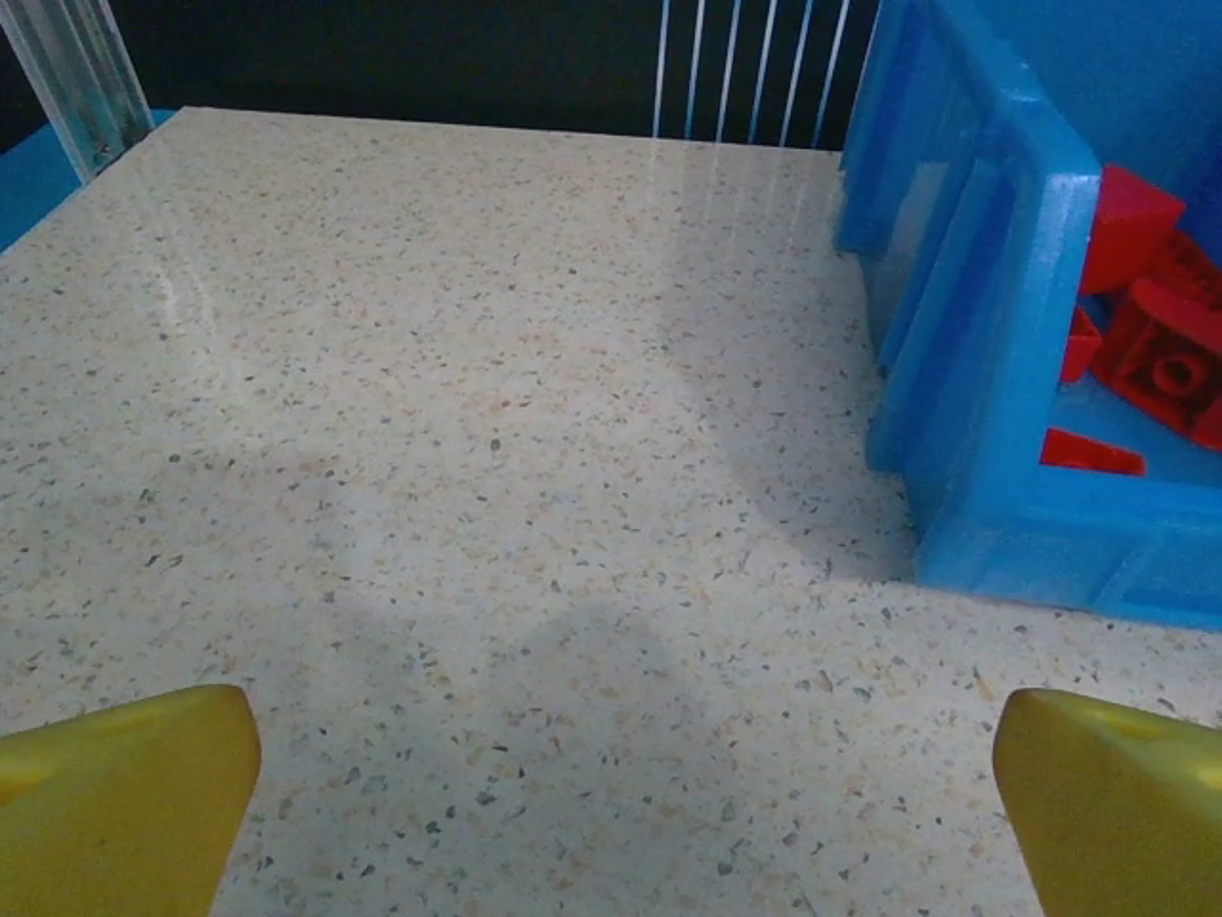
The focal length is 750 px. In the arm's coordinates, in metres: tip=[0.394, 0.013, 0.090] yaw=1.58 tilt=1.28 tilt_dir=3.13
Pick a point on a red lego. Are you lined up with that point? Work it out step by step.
Red lego: at (1135, 211)
Going straight down, the gripper lands at: (596, 911)
Error right in the image ≈ 0.172 m
Error up in the image ≈ 0.193 m
Image right, in the arm's axes = (cos(yaw), sin(yaw)) = (cos(1.58), sin(1.58)) = (-0.009, 1.000)
Image up, in the arm's axes = (-sin(yaw), cos(yaw)) = (-1.000, -0.009)
Move = error right × image right + error up × image up = 0.172 × (-0.009, 1.000) + 0.193 × (-1.000, -0.009) = (-0.195, 0.170) m
Goal = tip + move = (0.394, 0.013) + (-0.195, 0.170) = (0.199, 0.183) m
Distance to move = √((-0.195)² + 0.170²) = 0.259 m
Lined up (within 0.02 m)? 0.259 ≥ 0.02, so no
